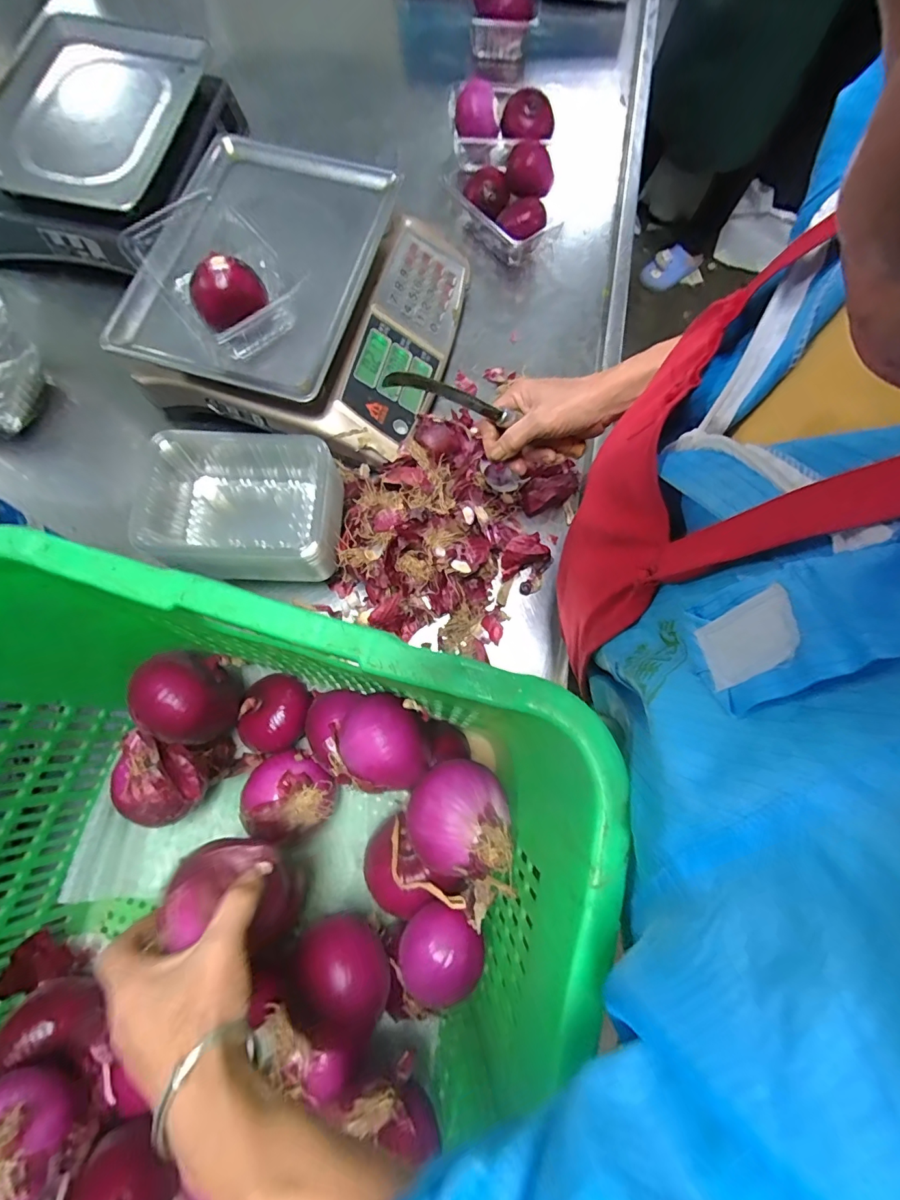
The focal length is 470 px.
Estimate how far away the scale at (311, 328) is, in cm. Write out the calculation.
Edge pixels: (136, 245), (457, 330)
Real size ≈ 40.5 cm
Size in pixels = √((457 - 136)² + (330 - 245)²) = 332 px
Depth = focal length · real size / size in pixels = 470 · 40.5 / 332 = 57.3 cm
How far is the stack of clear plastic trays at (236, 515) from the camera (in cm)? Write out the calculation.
Edge pixels: (132, 508), (343, 508)
Real size ≈ 21.9 cm
Size in pixels = 343 - 132 = 211 px
Depth = focal length · real size / size in pixels = 470 · 21.9 / 211 = 48.8 cm
